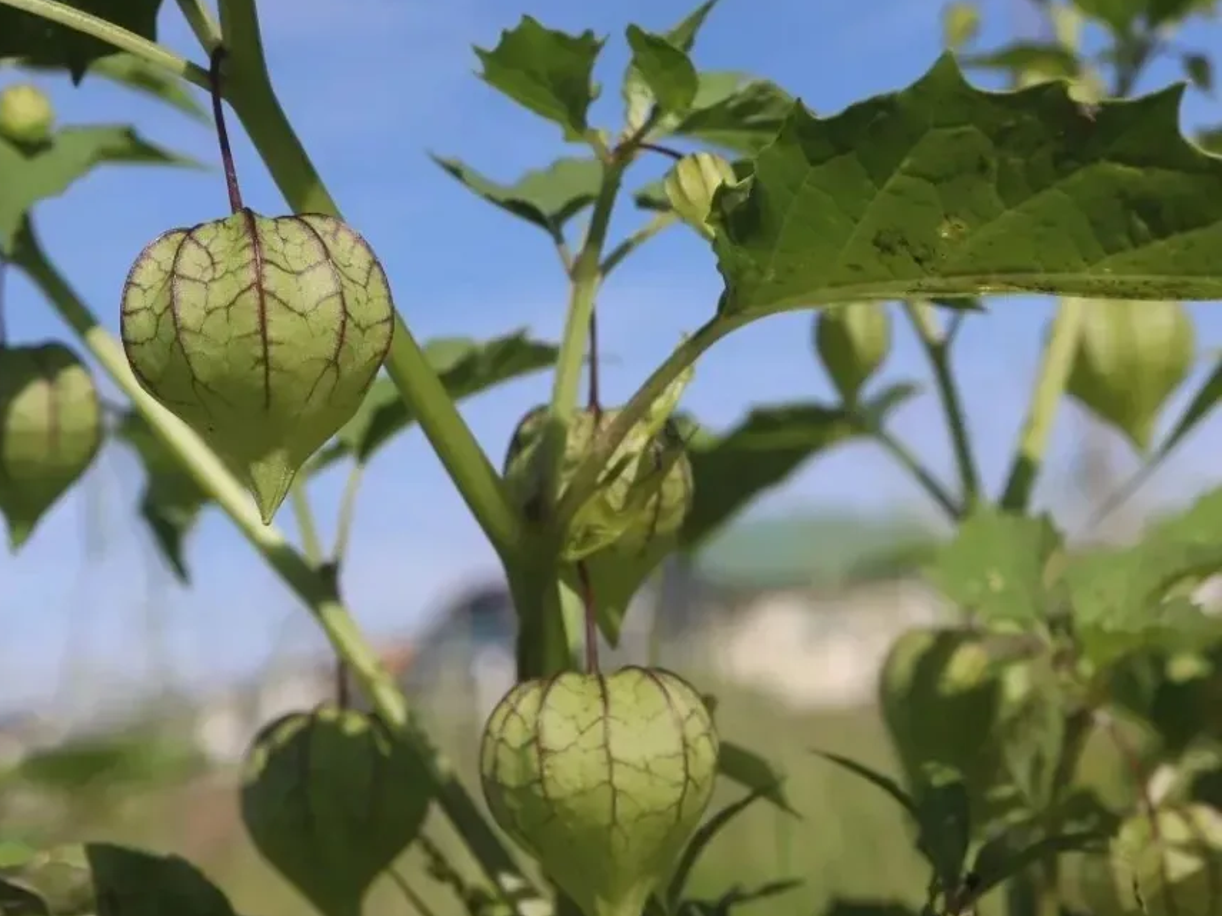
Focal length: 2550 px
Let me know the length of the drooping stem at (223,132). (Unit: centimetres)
1.7

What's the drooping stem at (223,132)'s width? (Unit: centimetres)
0.1

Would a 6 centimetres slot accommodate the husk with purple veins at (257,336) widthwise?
yes

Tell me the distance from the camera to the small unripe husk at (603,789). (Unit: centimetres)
26.6

